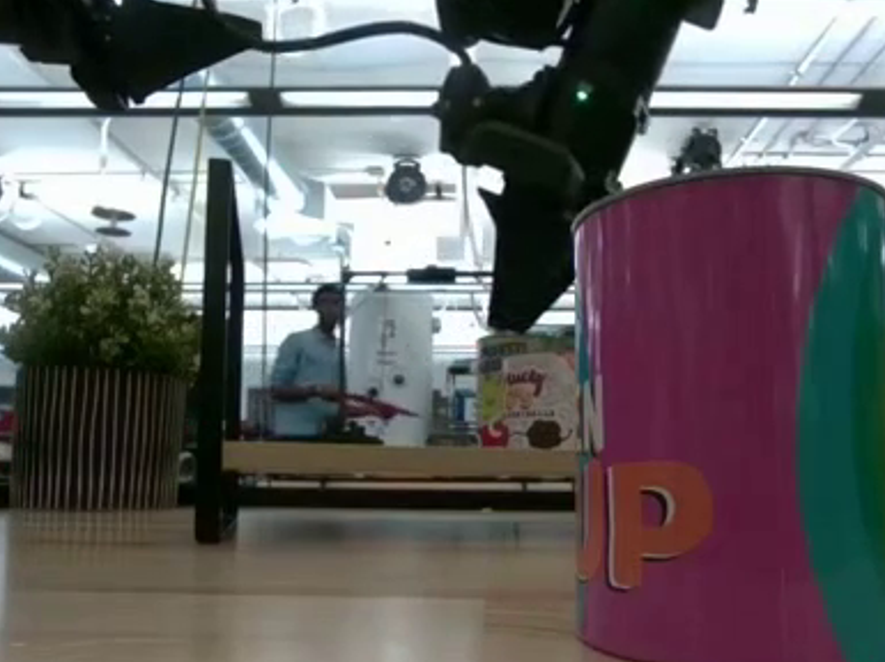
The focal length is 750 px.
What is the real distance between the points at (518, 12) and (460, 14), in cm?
3.7
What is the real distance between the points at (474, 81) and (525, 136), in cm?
8.3
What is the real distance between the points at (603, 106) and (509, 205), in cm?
7.7
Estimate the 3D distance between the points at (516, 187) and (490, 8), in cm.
10.9
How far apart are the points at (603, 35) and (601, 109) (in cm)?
3.8
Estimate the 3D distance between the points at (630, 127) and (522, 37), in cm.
8.1
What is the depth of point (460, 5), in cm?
42.5
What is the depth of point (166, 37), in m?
0.39
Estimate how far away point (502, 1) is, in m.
0.41
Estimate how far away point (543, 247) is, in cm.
40.7
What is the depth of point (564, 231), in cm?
39.7
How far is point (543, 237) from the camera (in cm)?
40.7
